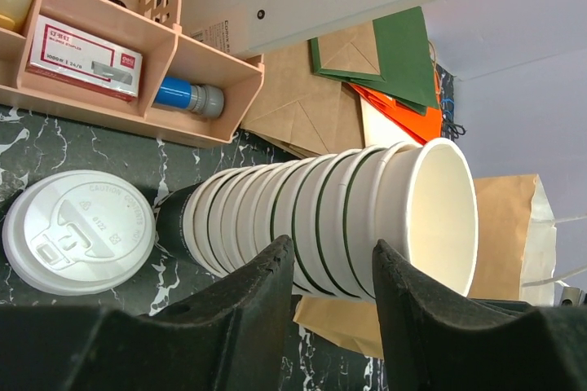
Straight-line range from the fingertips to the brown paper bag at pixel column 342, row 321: 32 cm.
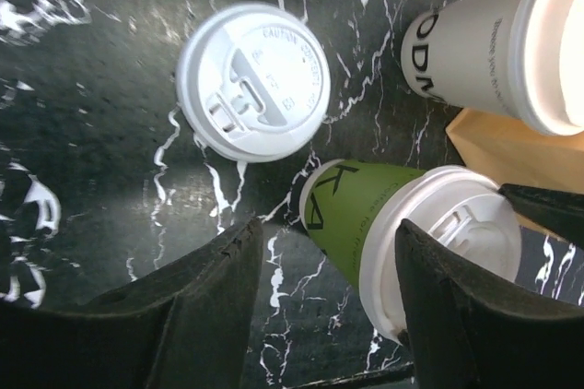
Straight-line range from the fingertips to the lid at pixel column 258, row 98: 10 cm.
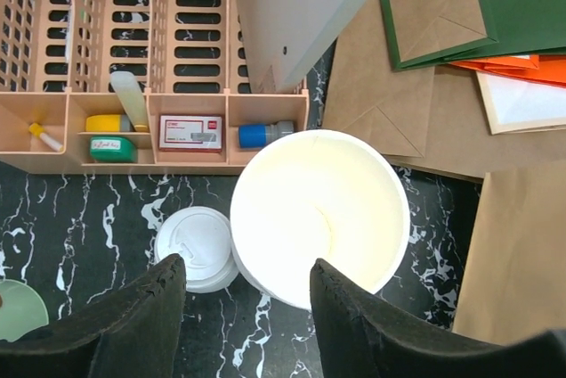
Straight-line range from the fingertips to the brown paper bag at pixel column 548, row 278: 28 cm.
